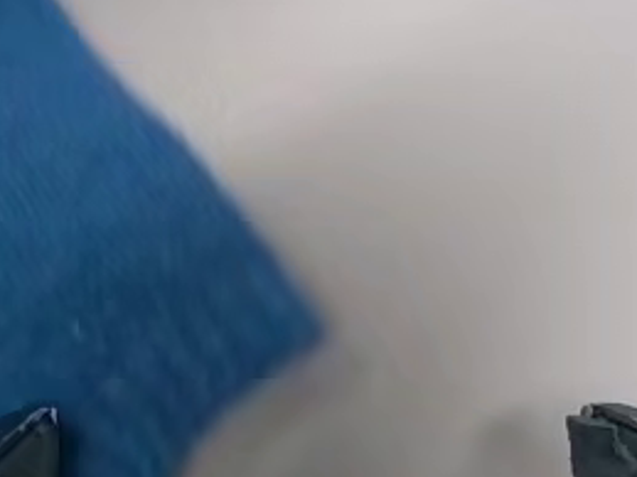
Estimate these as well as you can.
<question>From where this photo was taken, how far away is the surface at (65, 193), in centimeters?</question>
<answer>12</answer>
